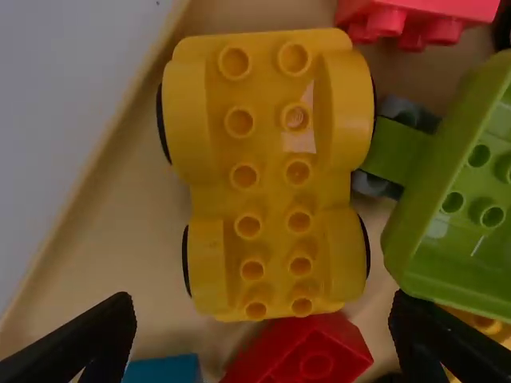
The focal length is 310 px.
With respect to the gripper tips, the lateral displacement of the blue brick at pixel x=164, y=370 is 4.4 cm to the left.
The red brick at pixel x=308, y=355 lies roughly 4.5 cm from the fingertips.
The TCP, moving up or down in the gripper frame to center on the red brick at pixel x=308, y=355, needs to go 3.9 cm down.
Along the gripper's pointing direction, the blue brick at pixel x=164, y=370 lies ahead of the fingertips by 2.0 cm.
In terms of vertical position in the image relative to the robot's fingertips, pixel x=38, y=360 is further down.
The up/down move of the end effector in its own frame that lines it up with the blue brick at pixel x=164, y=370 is 5.9 cm down.
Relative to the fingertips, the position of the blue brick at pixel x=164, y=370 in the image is lower.
